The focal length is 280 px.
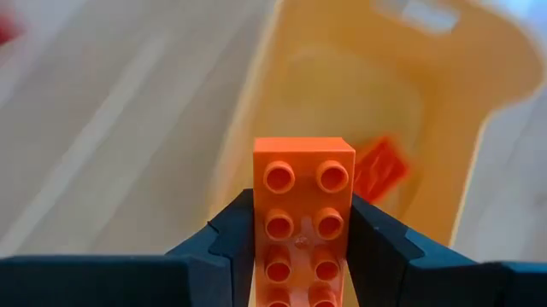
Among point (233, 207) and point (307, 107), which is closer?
point (233, 207)

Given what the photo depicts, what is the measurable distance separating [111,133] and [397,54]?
199mm

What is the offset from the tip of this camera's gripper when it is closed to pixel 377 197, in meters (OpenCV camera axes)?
(0.060, 0.009, 0.083)

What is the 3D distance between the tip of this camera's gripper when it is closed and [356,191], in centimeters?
9.0

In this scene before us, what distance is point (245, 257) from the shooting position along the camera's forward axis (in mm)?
72

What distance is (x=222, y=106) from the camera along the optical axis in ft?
0.64

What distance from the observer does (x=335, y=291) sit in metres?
0.10

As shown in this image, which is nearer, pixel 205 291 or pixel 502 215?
pixel 205 291

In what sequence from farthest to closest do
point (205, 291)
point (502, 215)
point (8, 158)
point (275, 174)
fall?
point (502, 215), point (8, 158), point (275, 174), point (205, 291)

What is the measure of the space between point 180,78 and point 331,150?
0.14m

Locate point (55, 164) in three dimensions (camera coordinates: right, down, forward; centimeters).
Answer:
(-14.1, 0.5, 17.5)

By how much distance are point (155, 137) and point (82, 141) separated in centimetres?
4.5

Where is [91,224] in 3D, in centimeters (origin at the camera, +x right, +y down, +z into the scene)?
(-11.9, 4.4, 17.7)

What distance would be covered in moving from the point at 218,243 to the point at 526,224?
28.1 centimetres

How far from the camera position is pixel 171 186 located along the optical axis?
0.611 ft

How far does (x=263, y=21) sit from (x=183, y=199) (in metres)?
0.14

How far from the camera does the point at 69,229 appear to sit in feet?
0.57

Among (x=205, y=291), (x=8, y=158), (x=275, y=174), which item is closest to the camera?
(x=205, y=291)

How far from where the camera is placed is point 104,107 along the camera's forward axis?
18.1 centimetres

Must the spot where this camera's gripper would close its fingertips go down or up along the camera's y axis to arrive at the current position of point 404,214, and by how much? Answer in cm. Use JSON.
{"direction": "down", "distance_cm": 2.1}

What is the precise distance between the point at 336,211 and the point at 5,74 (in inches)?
8.61

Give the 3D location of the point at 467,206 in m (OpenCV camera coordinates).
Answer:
(0.155, 0.041, 0.222)

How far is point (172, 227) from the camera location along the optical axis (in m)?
0.18

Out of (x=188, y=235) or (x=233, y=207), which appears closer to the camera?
(x=233, y=207)

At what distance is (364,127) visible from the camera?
0.20 metres

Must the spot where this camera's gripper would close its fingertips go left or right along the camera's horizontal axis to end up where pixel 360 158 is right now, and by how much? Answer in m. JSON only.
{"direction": "right", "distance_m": 0.048}

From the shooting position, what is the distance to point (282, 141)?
98mm
